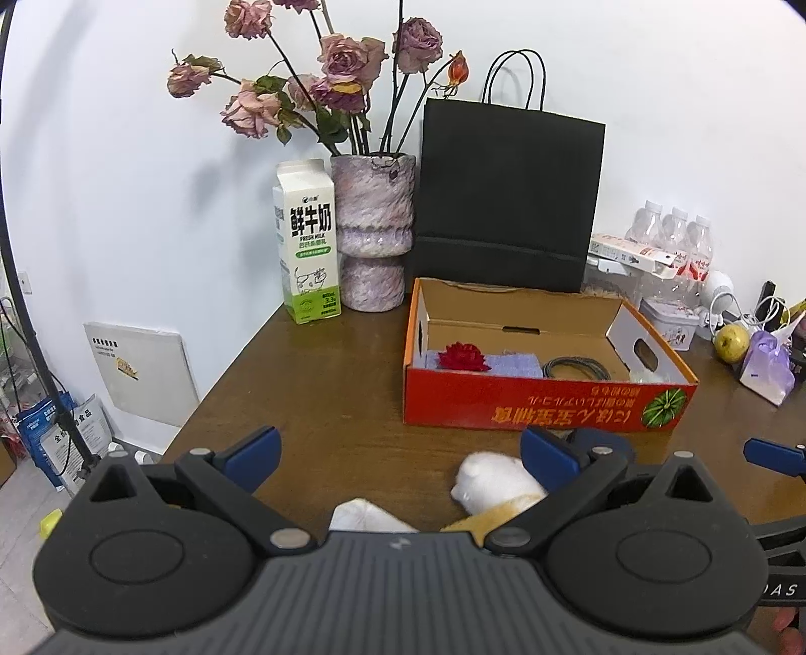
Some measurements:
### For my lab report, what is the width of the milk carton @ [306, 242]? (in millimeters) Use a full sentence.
The width of the milk carton @ [306, 242] is 81 mm.

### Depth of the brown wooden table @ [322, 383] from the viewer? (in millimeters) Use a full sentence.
The brown wooden table @ [322, 383] sits 425 mm from the camera.

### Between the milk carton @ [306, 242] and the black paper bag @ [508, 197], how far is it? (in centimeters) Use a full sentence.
A string stretched from the black paper bag @ [508, 197] to the milk carton @ [306, 242] would measure 28.4 cm.

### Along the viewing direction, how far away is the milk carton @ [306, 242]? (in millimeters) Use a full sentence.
The milk carton @ [306, 242] has a depth from the camera of 491 mm.

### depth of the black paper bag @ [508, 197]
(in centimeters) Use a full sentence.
In this image, the depth of the black paper bag @ [508, 197] is roughly 47.8 cm.

